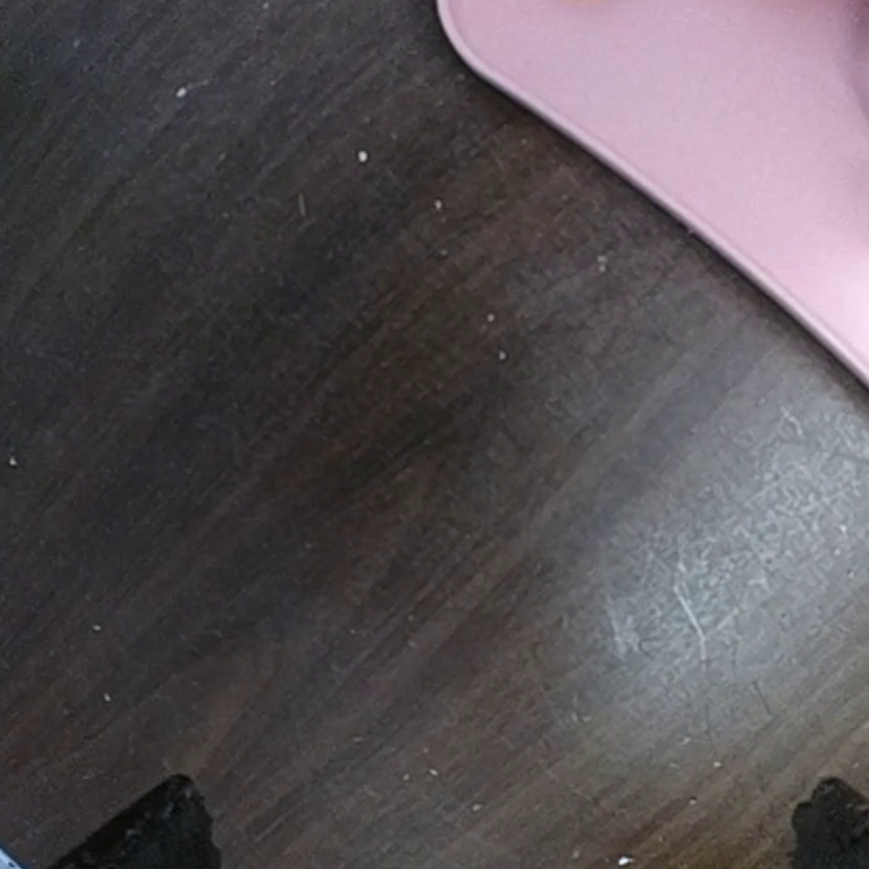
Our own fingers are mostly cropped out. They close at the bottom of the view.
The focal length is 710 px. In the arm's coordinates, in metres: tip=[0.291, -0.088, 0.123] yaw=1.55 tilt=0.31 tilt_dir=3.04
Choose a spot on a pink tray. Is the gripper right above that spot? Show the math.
Pink tray: pixel (714, 80)
Spot straight below the gripper: (495, 598)
Error right in the picture ≈ 0.067 m
Error up in the picture ≈ 0.157 m
Picture right, in the arm's axes = (cos(yaw), sin(yaw)) = (cos(1.55), sin(1.55)) = (0.021, 1.000)
Picture up, in the arm's axes = (-sin(yaw), cos(yaw)) = (-1.000, 0.021)
Move = error right × picture right + error up × picture up = 0.067 × (0.021, 1.000) + 0.157 × (-1.000, 0.021) = (-0.156, 0.070) m
New position = tip + move = (0.291, -0.088) + (-0.156, 0.070) = (0.135, -0.018) m
Distance to move = √((-0.156)² + 0.070²) = 0.171 m
Lined up (within 0.02 m)? 0.171 ≥ 0.02, so no
